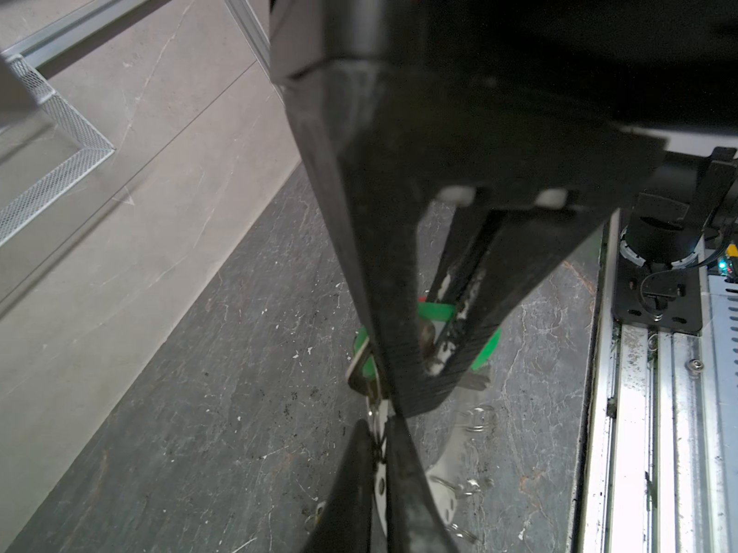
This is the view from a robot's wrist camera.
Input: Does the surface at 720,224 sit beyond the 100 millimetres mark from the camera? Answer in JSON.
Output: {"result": true}
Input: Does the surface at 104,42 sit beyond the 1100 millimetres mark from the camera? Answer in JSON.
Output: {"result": false}
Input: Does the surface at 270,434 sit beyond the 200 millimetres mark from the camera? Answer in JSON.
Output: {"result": true}
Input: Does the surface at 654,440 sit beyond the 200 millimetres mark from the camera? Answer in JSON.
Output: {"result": true}
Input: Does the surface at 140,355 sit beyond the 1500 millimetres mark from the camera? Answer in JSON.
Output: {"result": false}
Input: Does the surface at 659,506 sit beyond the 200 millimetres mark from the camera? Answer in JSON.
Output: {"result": true}
